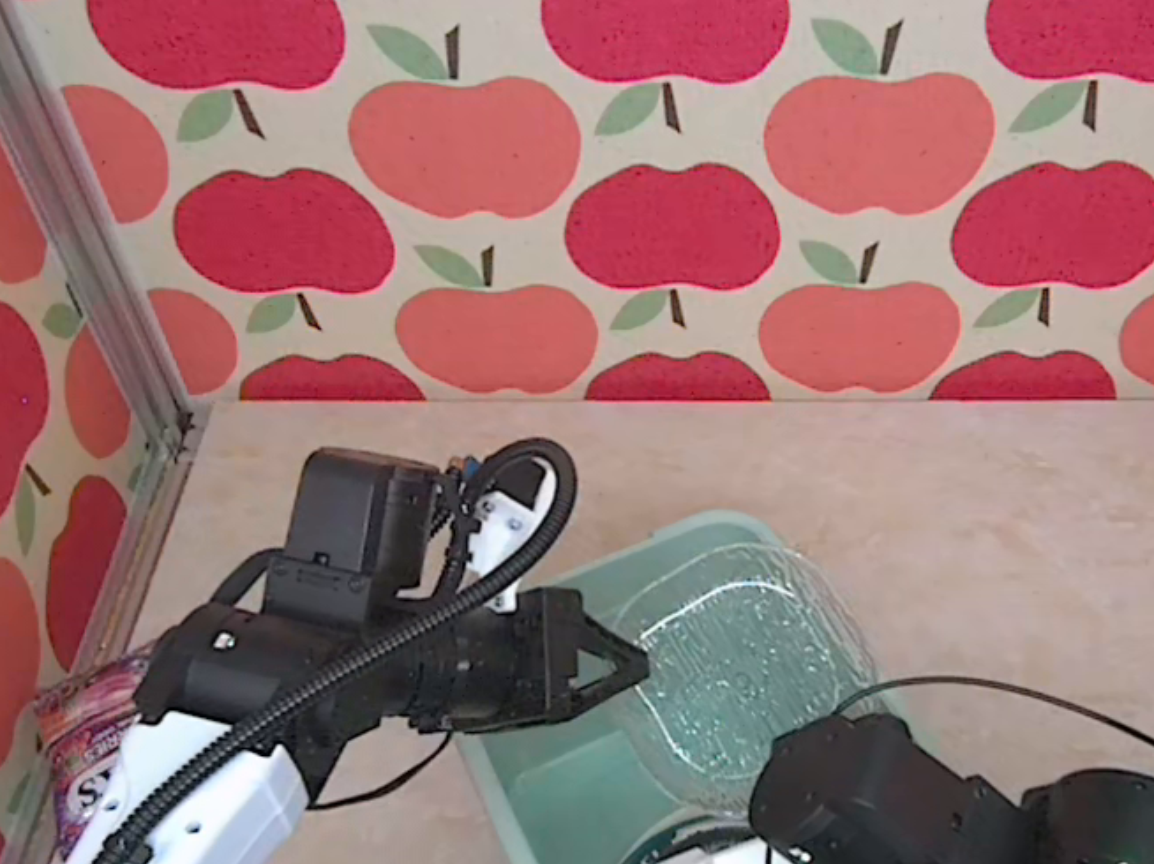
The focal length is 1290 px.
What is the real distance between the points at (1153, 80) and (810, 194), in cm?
28.5
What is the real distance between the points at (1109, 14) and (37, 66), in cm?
82.0
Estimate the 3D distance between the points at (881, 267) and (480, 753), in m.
0.601
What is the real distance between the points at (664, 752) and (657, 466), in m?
0.525
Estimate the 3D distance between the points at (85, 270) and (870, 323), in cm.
69.1
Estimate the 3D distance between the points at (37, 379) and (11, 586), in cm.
17.6
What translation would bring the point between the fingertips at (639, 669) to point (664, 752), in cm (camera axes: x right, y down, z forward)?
1.5, 4.4, -2.3
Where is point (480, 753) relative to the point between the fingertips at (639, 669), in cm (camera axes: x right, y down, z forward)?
-9.9, 5.6, 4.3
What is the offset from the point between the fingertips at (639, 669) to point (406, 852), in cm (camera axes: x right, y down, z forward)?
-18.3, 15.6, 20.9
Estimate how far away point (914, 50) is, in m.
1.001
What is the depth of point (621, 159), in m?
1.079
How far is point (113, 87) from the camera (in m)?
1.013
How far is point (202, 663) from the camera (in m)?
0.522
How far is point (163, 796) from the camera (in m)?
0.483
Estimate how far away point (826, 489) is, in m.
1.190
